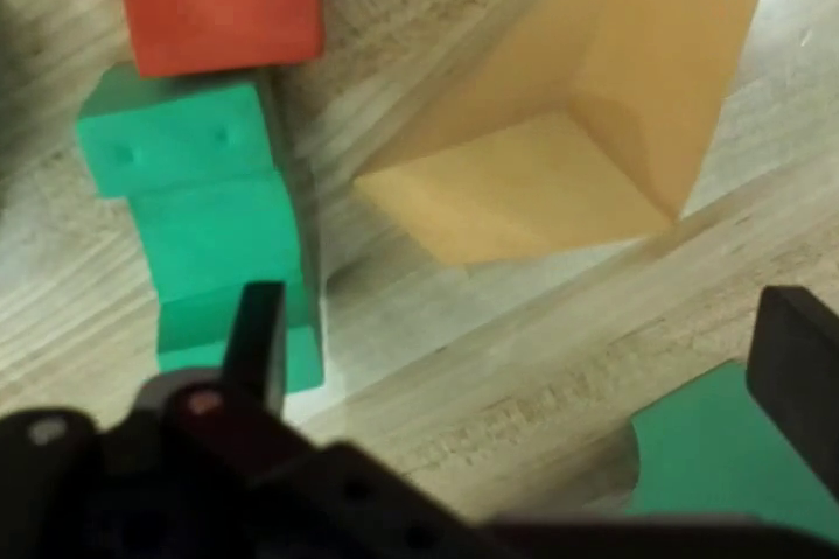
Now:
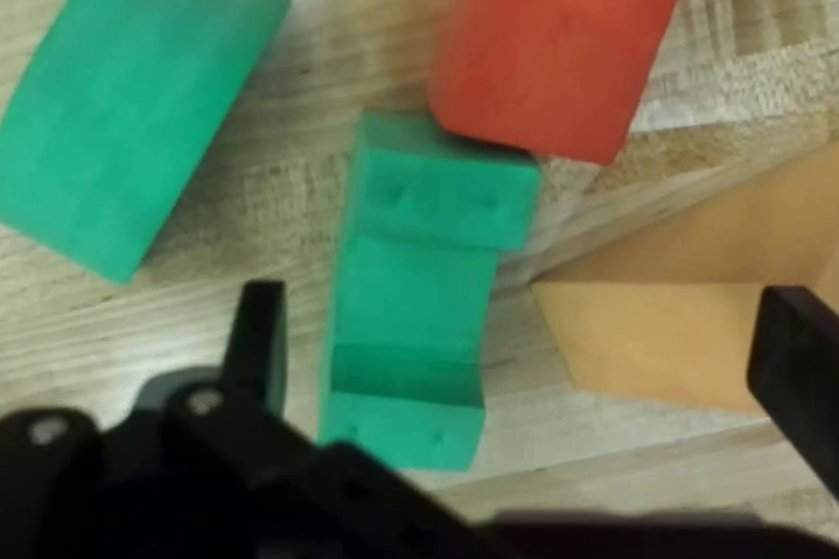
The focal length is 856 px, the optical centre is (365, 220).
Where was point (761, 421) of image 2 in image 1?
[640, 238]
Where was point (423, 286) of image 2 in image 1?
[216, 226]
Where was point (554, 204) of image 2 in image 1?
[342, 96]
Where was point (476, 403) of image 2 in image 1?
[312, 320]
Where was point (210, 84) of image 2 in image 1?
out of view
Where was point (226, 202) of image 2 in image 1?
[25, 200]
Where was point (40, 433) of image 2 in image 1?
on the gripper
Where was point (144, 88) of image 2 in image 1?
out of view
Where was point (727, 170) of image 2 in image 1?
[503, 4]
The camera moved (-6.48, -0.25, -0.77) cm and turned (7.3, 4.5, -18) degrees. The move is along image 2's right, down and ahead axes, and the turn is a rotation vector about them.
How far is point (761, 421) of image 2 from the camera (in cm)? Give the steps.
Match in image 1: (640, 238)
Lens distortion: small
Without the rotation = (640, 238) rotated by (-7.3, -4.5, 18) degrees = (537, 419)
Parallax in x = 537 - 761 = -224 px
Pixels from centre = 537 - 365 = 172 px
Depth = (focal length * move right - pixels from centre * move ahead) / parallax = (856 * (-6.48) - 172 * (-0.77)) / (-224) = (-5546.88 - (-132.44)) / (-224) = -5414.44 / (-224) = 24.2 cm
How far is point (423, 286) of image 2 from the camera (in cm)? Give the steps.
Match in image 1: (216, 226)
Lens distortion: small
Without the rotation = (216, 226) rotated by (-7.3, -4.5, 18) degrees = (134, 277)
Parallax in x = 134 - 423 = -289 px
Pixels from centre = 134 - 365 = -231 px
Depth = (focal length * move right - pixels from centre * move ahead) / parallax = (856 * (-6.48) - (-231) * (-0.77)) / (-289) = (-5546.88 - 177.87) / (-289) = -5724.75 / (-289) = 19.8 cm
